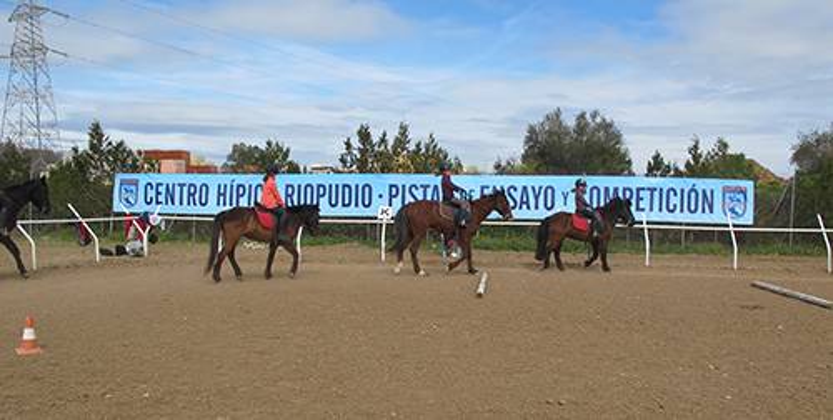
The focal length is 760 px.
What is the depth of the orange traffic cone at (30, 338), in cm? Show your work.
Endpoints: (27, 316), (36, 354)
Physical span ≈ 39.5 cm
Apparent span = √((36 − 27)² + (354 − 316)²) = 39 px
Depth = focal length × physical span / apparent span = 760 × 39.5 / 39 = 769.7 cm
